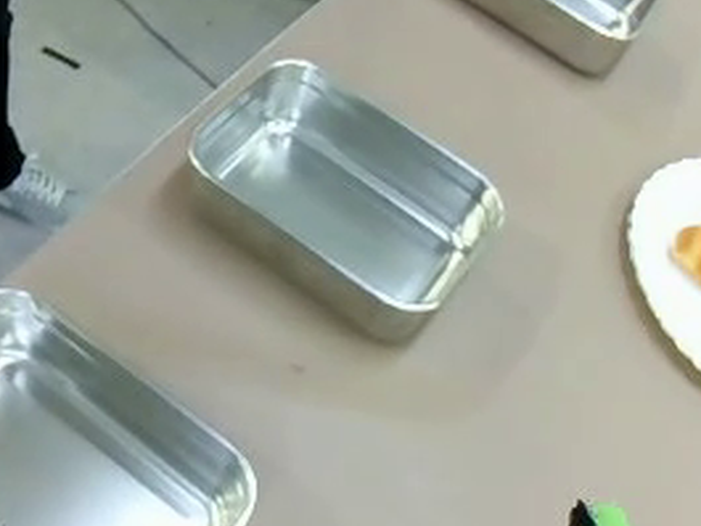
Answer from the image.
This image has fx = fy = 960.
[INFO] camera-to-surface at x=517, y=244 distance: 67 centimeters
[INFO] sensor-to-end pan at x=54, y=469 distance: 49 centimeters
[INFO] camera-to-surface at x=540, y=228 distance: 69 centimeters
